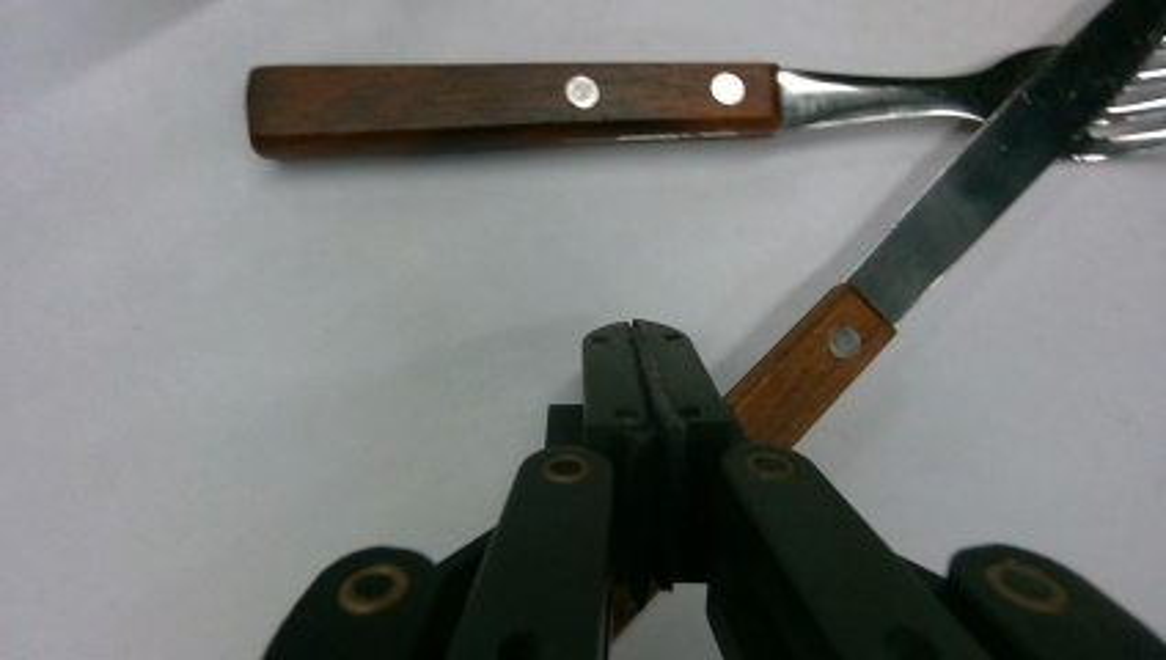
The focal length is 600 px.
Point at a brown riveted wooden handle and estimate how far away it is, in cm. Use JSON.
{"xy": [325, 111], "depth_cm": 10.8}
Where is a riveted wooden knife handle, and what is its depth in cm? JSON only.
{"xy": [807, 369], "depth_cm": 9.6}
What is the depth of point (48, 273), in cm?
11.2
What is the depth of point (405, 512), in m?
0.111
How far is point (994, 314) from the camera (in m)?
0.118
